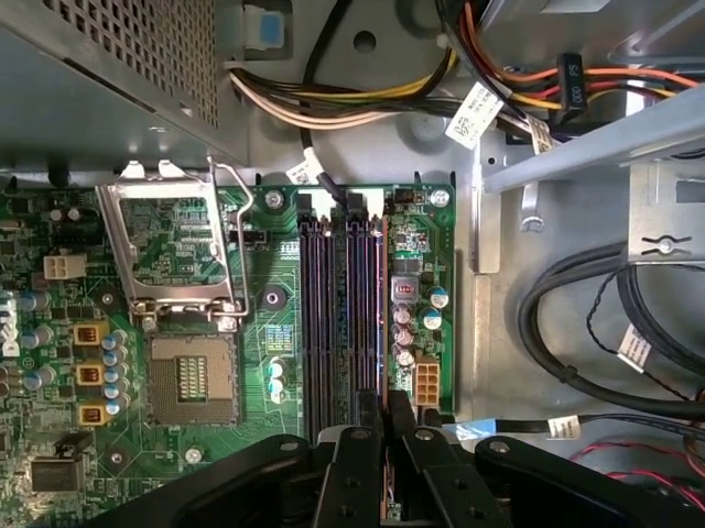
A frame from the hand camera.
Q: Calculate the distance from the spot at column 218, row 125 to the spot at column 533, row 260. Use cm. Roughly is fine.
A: approximately 15cm
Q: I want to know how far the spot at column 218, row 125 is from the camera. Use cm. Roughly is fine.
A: approximately 16cm
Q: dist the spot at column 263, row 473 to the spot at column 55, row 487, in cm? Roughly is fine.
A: approximately 17cm
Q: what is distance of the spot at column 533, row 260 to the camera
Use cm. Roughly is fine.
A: approximately 21cm
